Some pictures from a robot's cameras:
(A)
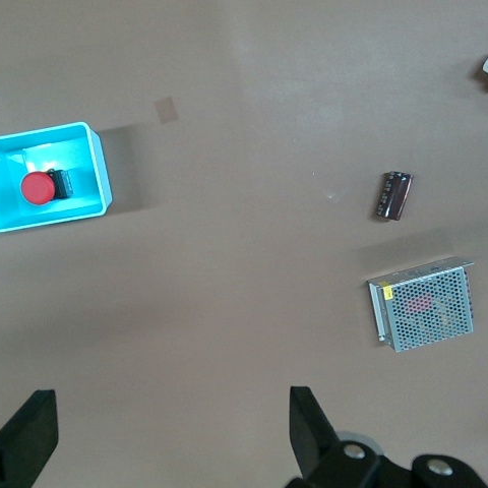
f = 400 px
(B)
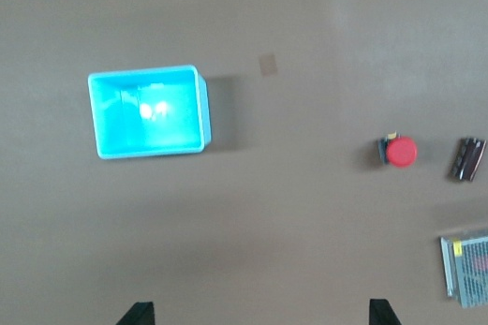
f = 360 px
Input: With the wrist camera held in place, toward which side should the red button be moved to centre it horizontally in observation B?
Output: left
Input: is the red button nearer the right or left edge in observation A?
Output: left
